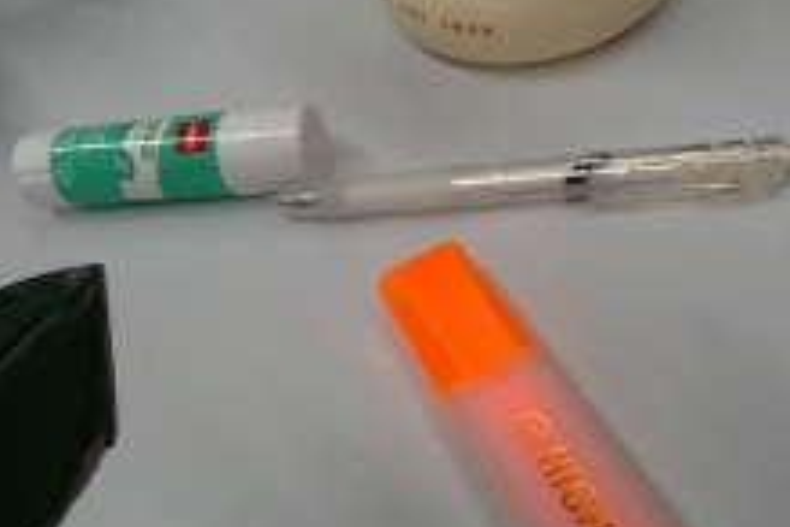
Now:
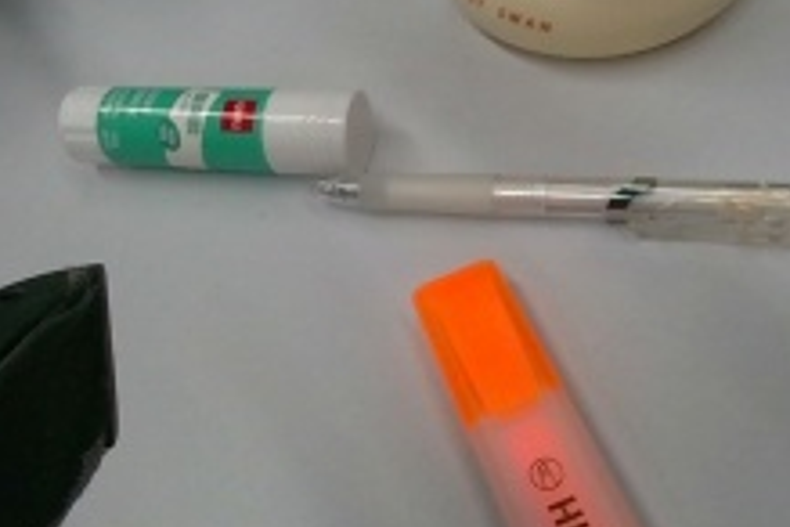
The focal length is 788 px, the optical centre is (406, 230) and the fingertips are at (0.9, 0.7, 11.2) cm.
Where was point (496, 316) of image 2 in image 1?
[464, 287]
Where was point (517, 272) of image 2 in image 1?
[483, 255]
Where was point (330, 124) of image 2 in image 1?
[283, 136]
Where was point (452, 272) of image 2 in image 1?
[416, 255]
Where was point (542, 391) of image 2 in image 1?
[519, 354]
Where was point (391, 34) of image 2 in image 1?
[341, 66]
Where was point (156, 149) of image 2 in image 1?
[112, 182]
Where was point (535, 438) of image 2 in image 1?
[516, 398]
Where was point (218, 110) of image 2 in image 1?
[171, 136]
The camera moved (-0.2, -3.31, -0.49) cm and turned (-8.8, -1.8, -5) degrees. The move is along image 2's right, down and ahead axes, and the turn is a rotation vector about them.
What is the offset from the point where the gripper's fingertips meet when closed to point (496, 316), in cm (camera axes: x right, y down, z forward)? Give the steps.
Match in image 1: (464, 287)
Lens distortion: small
Without the rotation = (464, 287) rotated by (8.8, 1.8, 5) degrees = (489, 172)
Disparity in y = 172 - 316 = -144 px
Pixels from centre = 172 - 230 = -58 px
Depth = (focal length * move down - pixels from centre * move ahead) / disparity = (788 * (-3.31) - (-58) * (-0.49)) / (-144) = (-2608.28 - 28.42) / (-144) = -2636.7 / (-144) = 18.3 cm
Right of the camera = (x - centre x) * depth / focal length = (496 - 406) * 18.3 / 788 = 2.1 cm
Down from the camera = (y - centre y) * depth / focal length = (316 - 230) * 18.3 / 788 = 2.0 cm
Offset = (right, down, depth) - fingertips = (2.1, 2.0, 18.3) - (0.9, 0.7, 11.2) = (1.2, 1.3, 7.1) cm
Is that point where the fingertips would close? no
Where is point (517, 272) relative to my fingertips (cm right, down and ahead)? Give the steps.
Match in image 1: (483, 255)
Lens distortion: small
Without the rotation = (483, 255) rotated by (8.8, 1.8, 5) degrees = (511, 141)
Disparity in y = 141 - 272 = -131 px
Pixels from centre = 141 - 230 = -89 px
Depth = (focal length * move down - pixels from centre * move ahead) / disparity = (788 * (-3.31) - (-89) * (-0.49)) / (-131) = (-2608.28 - 43.61) / (-131) = -2651.89 / (-131) = 20.2 cm
Right of the camera = (x - centre x) * depth / focal length = (517 - 406) * 20.2 / 788 = 2.8 cm
Down from the camera = (y - centre y) * depth / focal length = (272 - 230) * 20.2 / 788 = 1.1 cm
Offset = (right, down, depth) - fingertips = (2.8, 1.1, 20.2) - (0.9, 0.7, 11.2) = (1.9, 0.4, 9.0) cm
Is that point where the fingertips would close? no
